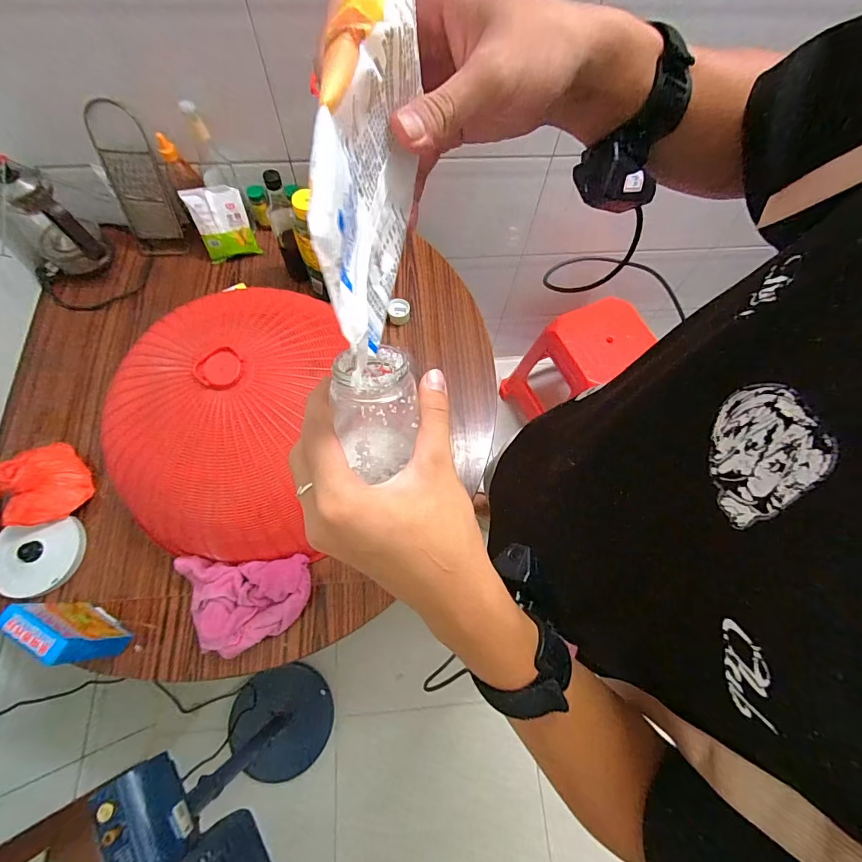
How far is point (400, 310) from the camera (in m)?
0.985
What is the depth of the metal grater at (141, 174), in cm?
96.6
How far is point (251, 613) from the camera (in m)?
0.694
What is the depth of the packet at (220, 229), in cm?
100.6
